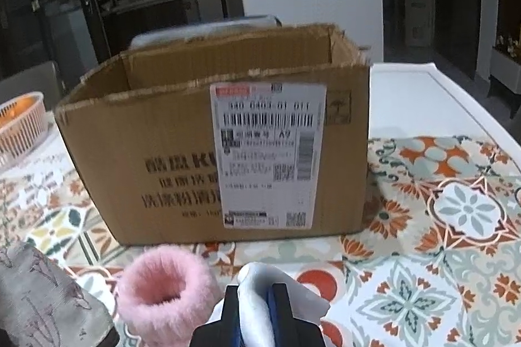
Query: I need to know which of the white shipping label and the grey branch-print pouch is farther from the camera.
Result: white shipping label
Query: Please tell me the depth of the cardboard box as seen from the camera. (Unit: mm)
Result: 225
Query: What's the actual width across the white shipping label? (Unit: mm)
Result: 72
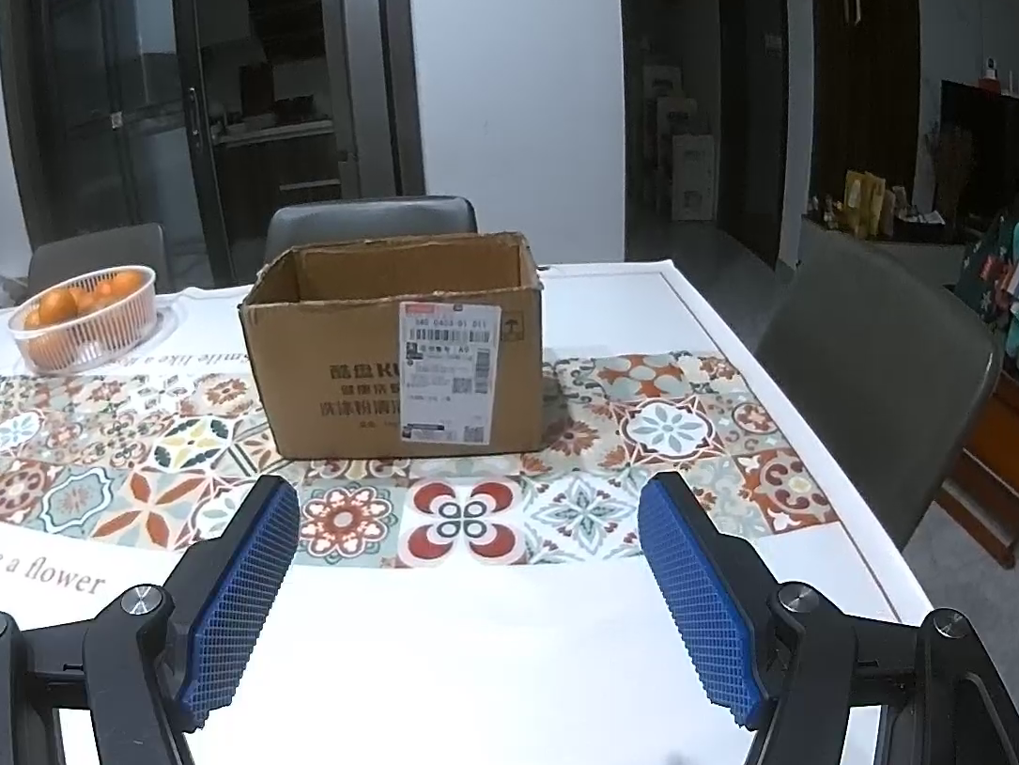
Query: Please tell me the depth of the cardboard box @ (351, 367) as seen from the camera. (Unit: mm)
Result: 439
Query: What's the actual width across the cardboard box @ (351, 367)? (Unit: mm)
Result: 228
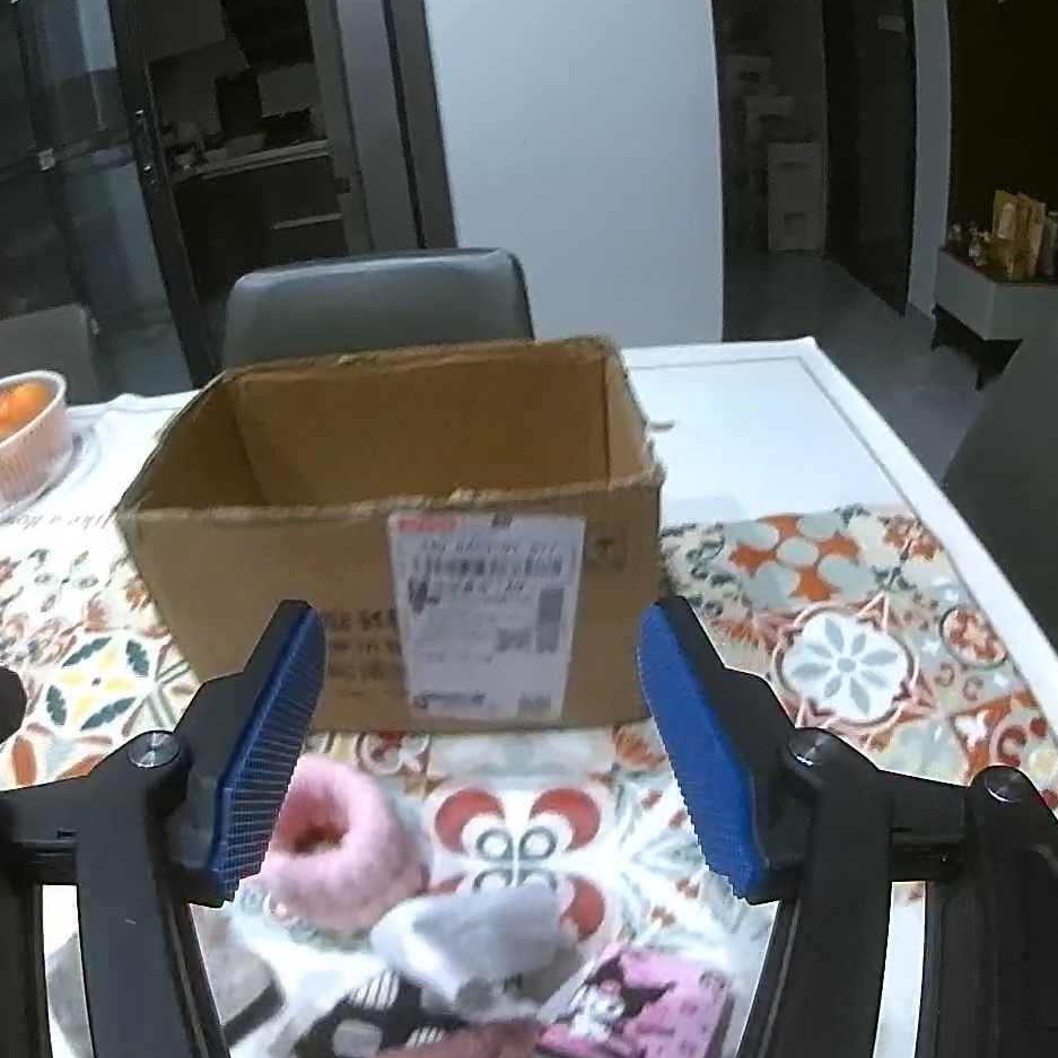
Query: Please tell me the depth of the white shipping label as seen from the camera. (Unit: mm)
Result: 272
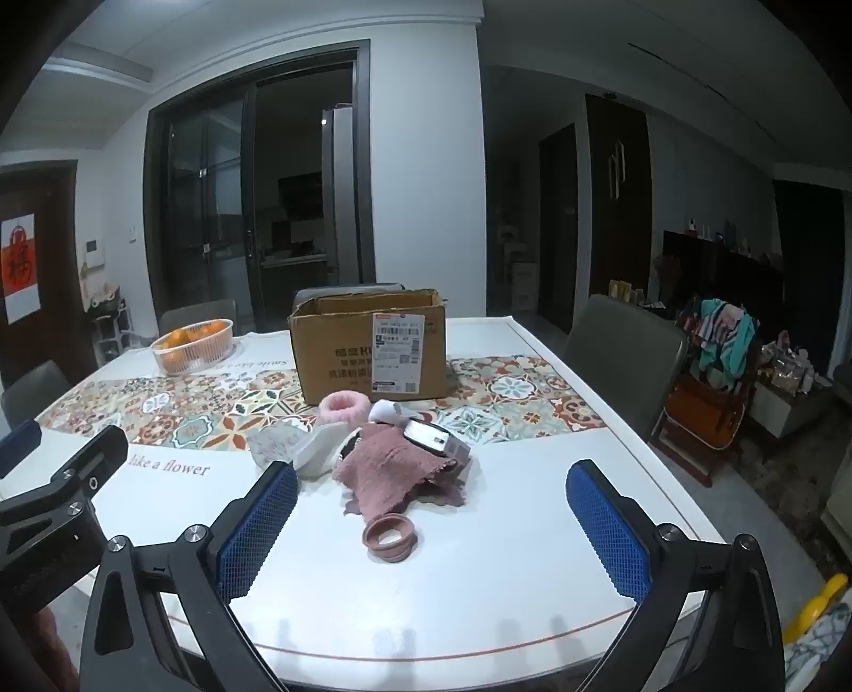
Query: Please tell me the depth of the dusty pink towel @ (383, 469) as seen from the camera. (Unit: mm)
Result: 308
